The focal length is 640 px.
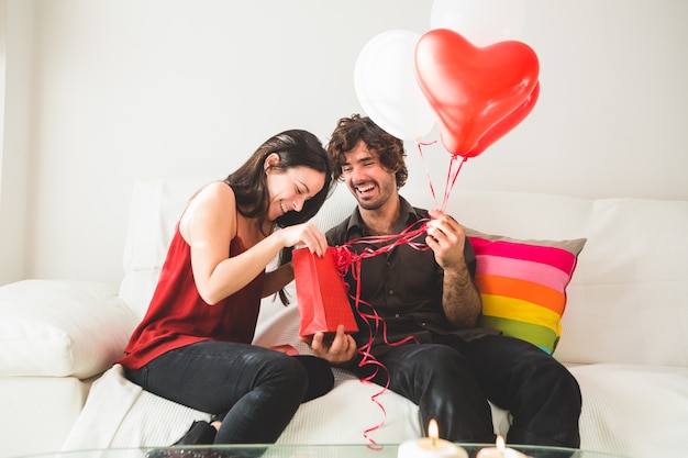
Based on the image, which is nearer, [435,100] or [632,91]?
[435,100]

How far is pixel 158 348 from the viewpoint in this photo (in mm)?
1563

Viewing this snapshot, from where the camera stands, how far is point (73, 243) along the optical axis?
2.46 metres

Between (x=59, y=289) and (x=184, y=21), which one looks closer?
(x=59, y=289)

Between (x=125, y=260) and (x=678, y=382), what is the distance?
170 centimetres

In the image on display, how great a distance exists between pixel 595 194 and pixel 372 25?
1.08 metres

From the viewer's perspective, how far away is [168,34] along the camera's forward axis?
245 cm

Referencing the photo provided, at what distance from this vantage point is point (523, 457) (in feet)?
2.90

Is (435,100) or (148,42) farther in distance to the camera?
(148,42)

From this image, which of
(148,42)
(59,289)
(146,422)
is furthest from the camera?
(148,42)

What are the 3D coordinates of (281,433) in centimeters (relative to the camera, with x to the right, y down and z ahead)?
(-13, 44, 139)

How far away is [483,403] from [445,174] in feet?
3.91

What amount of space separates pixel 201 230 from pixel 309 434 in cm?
56

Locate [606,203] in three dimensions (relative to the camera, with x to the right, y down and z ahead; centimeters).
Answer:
(89, -9, 218)

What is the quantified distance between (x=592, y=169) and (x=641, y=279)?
0.59 meters

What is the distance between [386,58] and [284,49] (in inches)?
36.3

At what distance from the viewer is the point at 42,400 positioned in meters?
1.51

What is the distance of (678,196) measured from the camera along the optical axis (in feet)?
8.13

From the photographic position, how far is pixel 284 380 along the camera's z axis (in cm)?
138

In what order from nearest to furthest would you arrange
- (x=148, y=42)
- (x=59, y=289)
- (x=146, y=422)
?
(x=146, y=422) → (x=59, y=289) → (x=148, y=42)

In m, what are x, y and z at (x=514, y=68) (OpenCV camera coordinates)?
(0.38, -0.36, 1.44)

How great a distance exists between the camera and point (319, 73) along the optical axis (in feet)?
8.06

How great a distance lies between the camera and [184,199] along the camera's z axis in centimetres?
214
